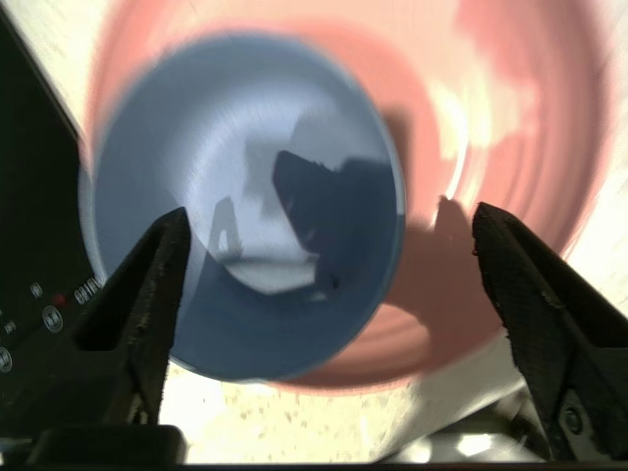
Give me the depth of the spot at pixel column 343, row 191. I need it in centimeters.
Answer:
15.7 cm
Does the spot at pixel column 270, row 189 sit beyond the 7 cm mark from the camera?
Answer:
yes
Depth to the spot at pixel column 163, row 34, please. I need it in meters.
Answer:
0.198 m
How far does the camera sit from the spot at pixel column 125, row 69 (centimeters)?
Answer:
20.2 cm
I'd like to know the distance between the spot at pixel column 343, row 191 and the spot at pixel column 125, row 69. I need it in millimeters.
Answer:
128 mm
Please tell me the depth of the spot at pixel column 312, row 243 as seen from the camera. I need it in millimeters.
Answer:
164 mm
